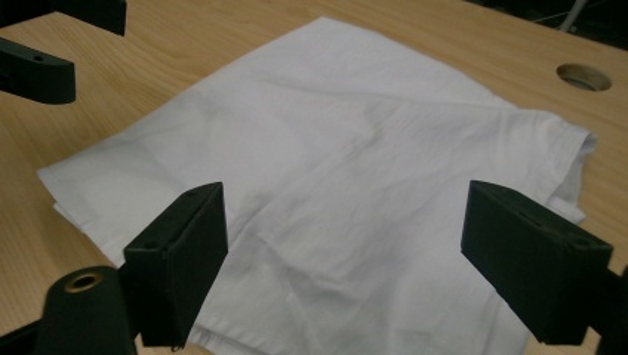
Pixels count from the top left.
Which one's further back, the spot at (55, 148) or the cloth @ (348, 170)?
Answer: The spot at (55, 148) is the more distant one.
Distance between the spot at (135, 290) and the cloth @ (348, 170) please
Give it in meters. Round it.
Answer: Around 0.16 meters, point to point.
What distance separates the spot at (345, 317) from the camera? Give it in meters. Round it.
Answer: The depth is 0.17 meters.
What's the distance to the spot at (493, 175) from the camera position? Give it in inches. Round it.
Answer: Approximately 9 inches.
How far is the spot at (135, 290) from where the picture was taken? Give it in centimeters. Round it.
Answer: About 6 centimeters.
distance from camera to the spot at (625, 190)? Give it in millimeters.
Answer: That's 237 millimeters.
